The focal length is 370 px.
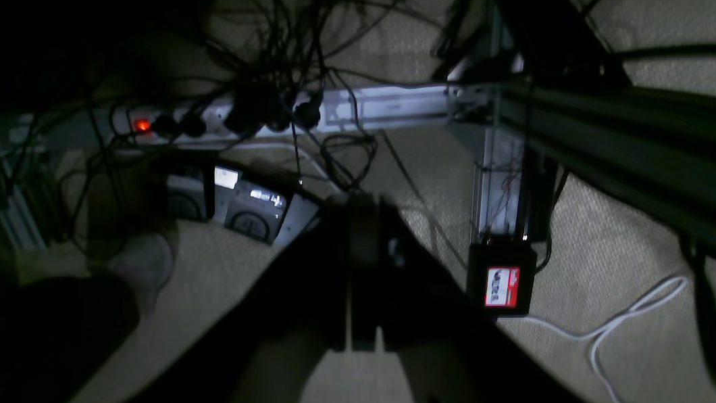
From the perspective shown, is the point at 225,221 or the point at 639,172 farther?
the point at 225,221

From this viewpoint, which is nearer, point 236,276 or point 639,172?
point 639,172

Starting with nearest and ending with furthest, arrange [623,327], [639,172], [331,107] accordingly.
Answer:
[639,172], [331,107], [623,327]

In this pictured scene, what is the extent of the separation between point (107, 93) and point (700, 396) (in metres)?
1.31

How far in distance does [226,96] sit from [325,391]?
0.66 meters

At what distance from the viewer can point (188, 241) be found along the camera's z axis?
684 mm

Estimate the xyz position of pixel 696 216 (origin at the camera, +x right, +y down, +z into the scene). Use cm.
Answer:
(17.5, 0.8, 18.7)

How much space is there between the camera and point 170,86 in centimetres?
58.5

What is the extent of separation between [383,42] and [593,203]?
1.509 ft

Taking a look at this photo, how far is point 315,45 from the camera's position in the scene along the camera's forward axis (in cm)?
55.5

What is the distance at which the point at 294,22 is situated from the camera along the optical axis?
21.65 inches

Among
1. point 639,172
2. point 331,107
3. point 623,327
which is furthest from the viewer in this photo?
point 623,327

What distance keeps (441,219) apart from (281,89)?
0.34m

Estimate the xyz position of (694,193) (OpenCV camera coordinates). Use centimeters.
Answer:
(17.4, -0.4, 18.8)

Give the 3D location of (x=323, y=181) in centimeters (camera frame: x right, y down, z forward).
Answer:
(-5.9, -3.3, 62.4)

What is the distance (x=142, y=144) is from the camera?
1.750 ft

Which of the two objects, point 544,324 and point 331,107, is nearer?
point 331,107

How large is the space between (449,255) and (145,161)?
0.55 meters

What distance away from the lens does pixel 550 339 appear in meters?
0.76

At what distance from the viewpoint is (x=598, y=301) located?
0.72m

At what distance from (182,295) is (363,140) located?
487 millimetres

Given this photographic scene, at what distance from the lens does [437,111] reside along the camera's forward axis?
521 mm

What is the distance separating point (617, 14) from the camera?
0.57 m
